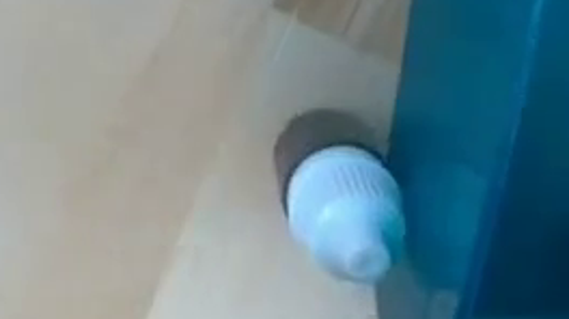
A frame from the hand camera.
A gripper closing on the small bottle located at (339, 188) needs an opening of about 0.8 inches.
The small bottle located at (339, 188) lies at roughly 4.5 inches from the camera.
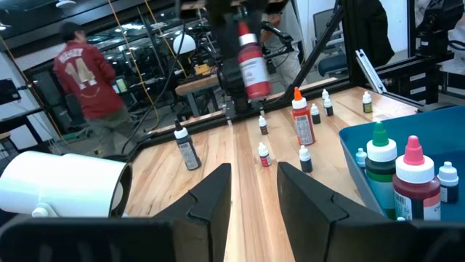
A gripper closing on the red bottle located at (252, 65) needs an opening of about 1.4 inches.
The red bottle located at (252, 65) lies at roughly 13.7 inches from the camera.
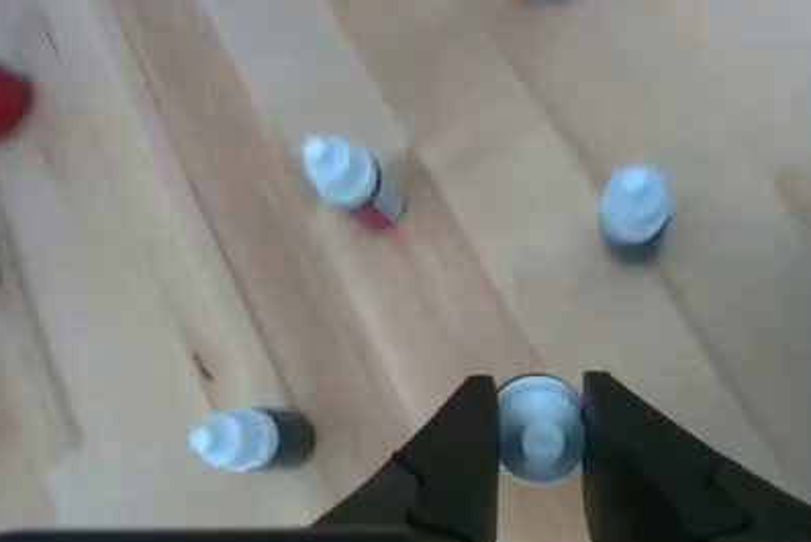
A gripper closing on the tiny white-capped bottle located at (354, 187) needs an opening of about 0.7 inches.
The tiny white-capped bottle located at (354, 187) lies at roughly 7.6 inches from the camera.
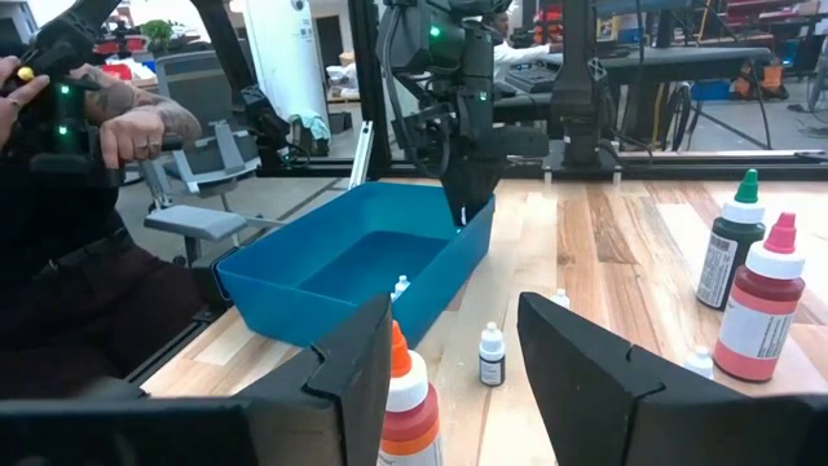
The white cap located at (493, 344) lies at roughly 11.8 inches from the camera.
